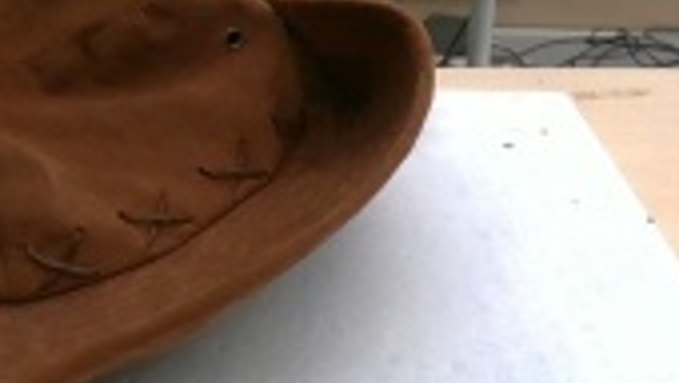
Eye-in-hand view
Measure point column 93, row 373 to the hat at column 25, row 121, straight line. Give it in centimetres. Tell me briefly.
Looks like 12.7 cm.
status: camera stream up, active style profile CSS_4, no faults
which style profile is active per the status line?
CSS_4
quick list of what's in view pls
brown hat, white surface, wooden tabletop, dark cables
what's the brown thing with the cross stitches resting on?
a white board or sheet
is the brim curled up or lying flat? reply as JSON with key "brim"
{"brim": "curled up"}
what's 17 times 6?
17 times 6 is 102.
